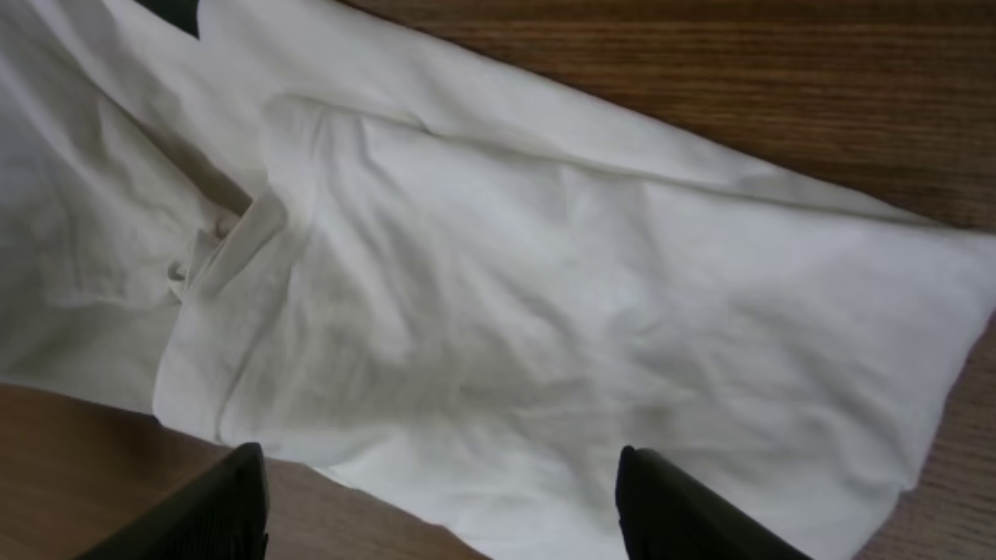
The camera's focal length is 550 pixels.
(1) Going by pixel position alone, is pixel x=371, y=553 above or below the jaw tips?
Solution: Below
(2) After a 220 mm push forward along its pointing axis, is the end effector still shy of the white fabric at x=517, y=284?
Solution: Nope
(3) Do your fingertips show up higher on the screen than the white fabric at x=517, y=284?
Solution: Nope
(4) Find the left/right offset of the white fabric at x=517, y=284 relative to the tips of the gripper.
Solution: 21 mm to the right
